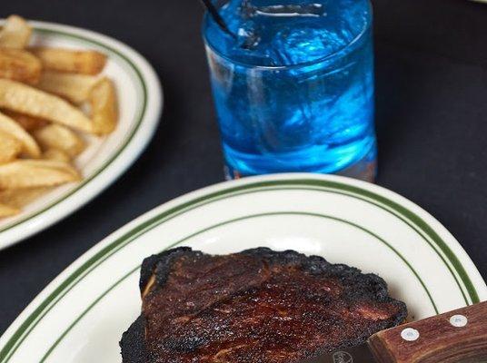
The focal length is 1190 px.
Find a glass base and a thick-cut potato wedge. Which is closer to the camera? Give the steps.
Glass base: pixel (350, 171), depth ≈ 54.6 cm
Thick-cut potato wedge: pixel (70, 60), depth ≈ 64.9 cm
Compare the depths: 54.6 < 64.9
Closer: glass base
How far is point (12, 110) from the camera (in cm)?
60.4
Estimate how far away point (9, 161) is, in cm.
58.0
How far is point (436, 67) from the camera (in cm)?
60.8
